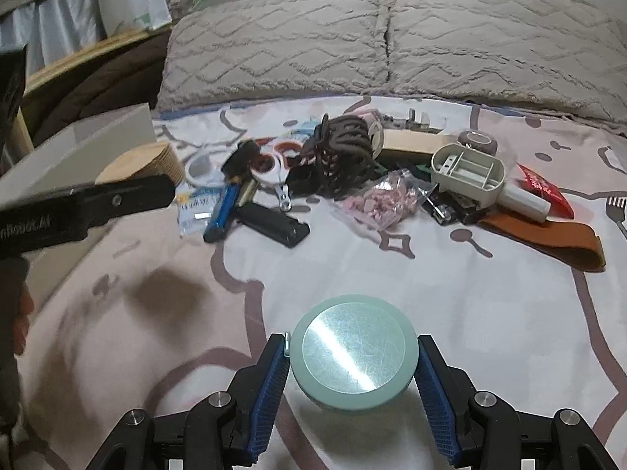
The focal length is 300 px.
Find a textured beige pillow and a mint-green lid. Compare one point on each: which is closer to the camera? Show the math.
Textured beige pillow: pixel (306, 43), depth ≈ 56.1 cm
Mint-green lid: pixel (353, 348), depth ≈ 10.8 cm
Compare the depths: 10.8 < 56.1
Answer: mint-green lid
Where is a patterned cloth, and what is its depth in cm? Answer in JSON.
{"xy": [155, 322], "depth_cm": 17.3}
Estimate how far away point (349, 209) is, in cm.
23.8
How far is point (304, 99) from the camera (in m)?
0.436
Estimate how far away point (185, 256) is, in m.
0.224
